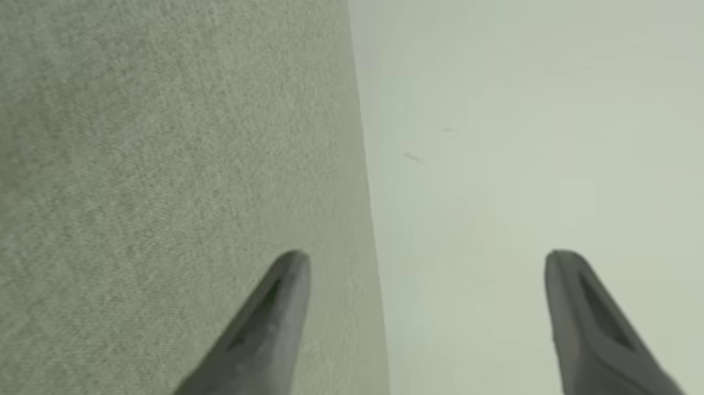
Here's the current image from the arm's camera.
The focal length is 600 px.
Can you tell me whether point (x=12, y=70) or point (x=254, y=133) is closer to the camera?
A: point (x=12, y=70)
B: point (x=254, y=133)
A
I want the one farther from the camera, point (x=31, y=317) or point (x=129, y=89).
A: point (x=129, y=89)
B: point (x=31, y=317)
A
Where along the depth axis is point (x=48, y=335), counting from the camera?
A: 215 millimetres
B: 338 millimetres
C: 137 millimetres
C
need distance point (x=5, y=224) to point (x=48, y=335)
29 millimetres
